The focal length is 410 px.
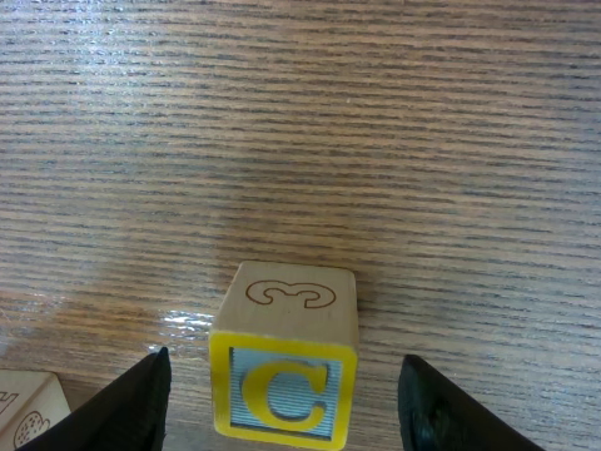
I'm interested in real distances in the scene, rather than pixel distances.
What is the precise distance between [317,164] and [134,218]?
0.050m

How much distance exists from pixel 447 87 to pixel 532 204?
1.33 inches

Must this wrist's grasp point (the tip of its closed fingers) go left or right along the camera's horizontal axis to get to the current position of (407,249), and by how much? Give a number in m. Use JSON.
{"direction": "right", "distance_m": 0.030}

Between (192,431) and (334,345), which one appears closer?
(334,345)

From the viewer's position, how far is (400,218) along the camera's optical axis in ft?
0.325

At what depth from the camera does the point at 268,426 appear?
0.287ft

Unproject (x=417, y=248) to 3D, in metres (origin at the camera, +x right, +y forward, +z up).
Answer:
(0.029, 0.101, -0.006)

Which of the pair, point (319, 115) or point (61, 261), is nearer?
point (319, 115)

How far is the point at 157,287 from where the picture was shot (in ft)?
0.372

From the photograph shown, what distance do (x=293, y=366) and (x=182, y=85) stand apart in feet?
0.216

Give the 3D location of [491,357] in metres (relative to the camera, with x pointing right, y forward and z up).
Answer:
(0.052, 0.112, -0.036)

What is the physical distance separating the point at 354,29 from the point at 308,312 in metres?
0.060

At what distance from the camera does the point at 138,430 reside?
7.5cm

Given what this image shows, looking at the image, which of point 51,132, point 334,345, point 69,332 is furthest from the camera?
point 69,332

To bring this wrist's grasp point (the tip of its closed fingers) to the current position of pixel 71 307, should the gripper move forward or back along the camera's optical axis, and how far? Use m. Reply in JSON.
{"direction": "forward", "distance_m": 0.024}

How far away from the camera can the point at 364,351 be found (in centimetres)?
11.5

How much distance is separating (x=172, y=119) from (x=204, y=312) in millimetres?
54

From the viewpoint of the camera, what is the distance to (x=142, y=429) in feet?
0.253

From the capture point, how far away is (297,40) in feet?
0.281

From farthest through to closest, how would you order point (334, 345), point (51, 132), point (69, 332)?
point (69, 332), point (51, 132), point (334, 345)

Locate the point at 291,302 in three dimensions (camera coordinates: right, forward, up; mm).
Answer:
(-2, 90, -17)

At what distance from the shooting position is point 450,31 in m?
0.082

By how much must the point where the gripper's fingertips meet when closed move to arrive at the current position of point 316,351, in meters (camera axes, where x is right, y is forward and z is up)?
(0.007, -0.016, 0.010)

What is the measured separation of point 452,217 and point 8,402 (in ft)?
0.459

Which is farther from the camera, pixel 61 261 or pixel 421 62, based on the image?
pixel 61 261

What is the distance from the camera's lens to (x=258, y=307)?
87mm

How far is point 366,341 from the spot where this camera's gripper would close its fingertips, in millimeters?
29
